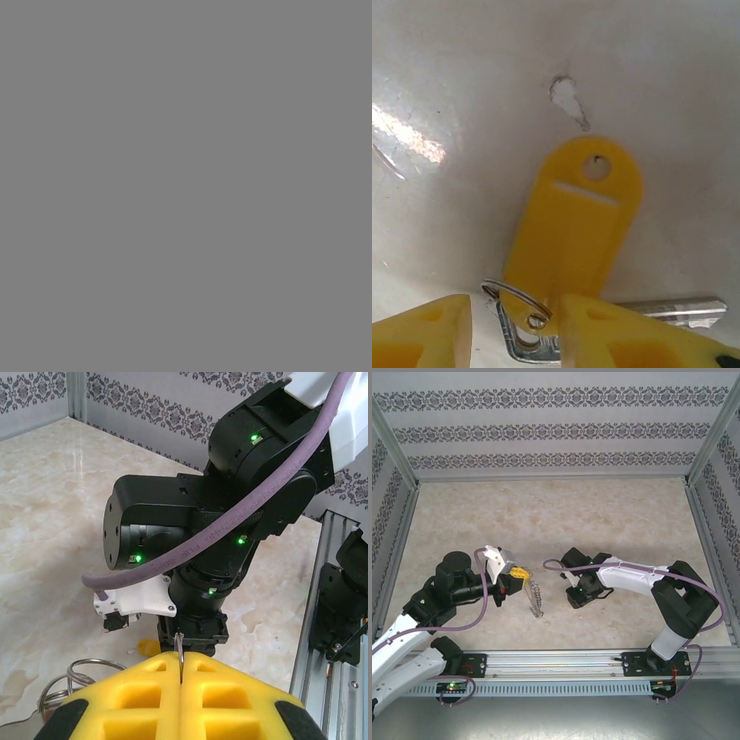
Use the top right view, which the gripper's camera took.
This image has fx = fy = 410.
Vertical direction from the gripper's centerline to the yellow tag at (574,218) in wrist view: up
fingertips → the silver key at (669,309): 4 cm
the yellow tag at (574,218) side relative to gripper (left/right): right
